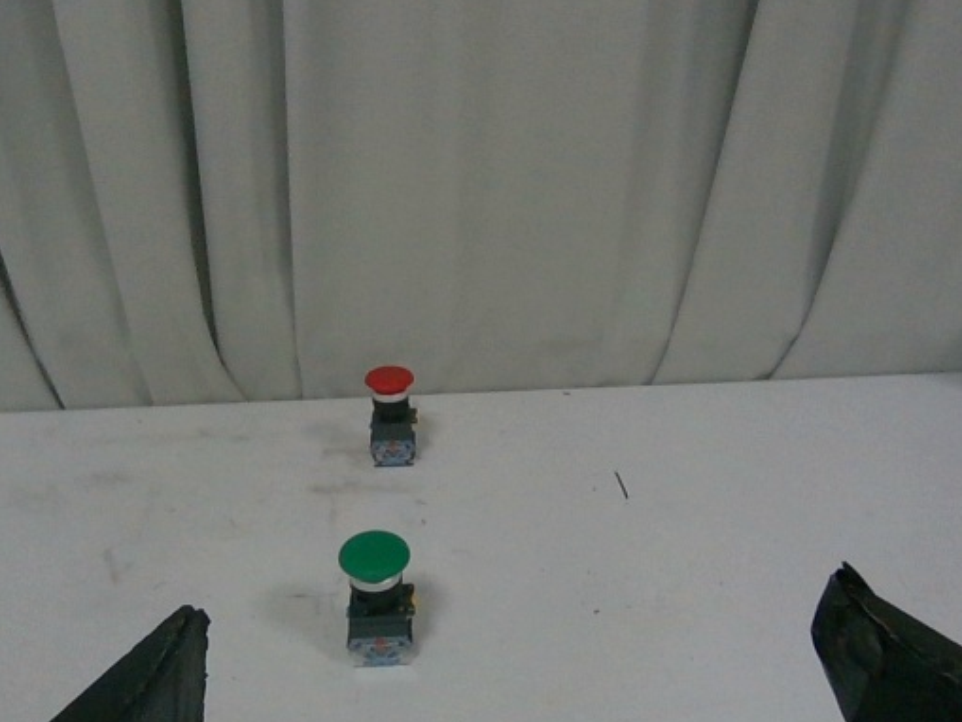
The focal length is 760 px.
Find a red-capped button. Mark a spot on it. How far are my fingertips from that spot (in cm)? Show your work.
Where the fingertips would meet: pixel (481, 609), depth: about 10.0 cm
Red-capped button: pixel (390, 378), depth: about 58.3 cm
Ahead = object depth - fingertip depth = 58.3 - 10.0 = 48.3 cm
Right of the fingertips: about -3.3 cm
Down from the fingertips: about -7.0 cm
Straight-line distance = sqrt(ahead^2 + right^2 + down^2) = sqrt(48.3^2 + (-3.3)^2 + (-7.0)^2) = 48.9 cm
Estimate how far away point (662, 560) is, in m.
0.506
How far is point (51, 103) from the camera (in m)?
0.550
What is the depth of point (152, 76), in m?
0.534
